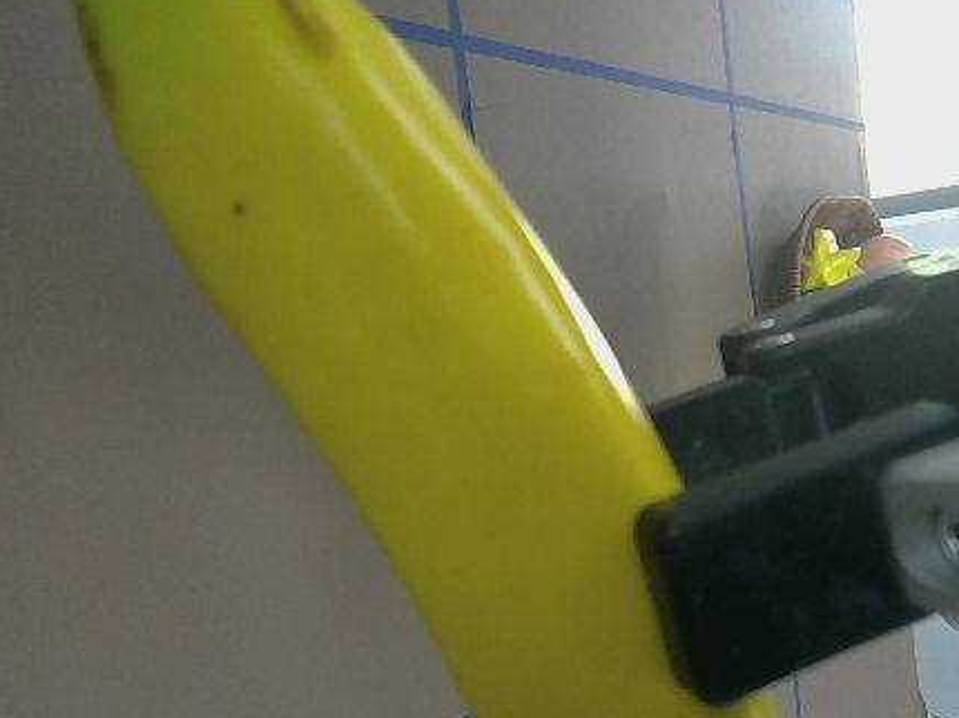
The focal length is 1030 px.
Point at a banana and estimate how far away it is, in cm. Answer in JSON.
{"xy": [322, 192], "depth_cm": 11.5}
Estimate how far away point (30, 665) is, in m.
0.39
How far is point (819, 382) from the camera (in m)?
0.16
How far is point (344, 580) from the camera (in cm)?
52.6
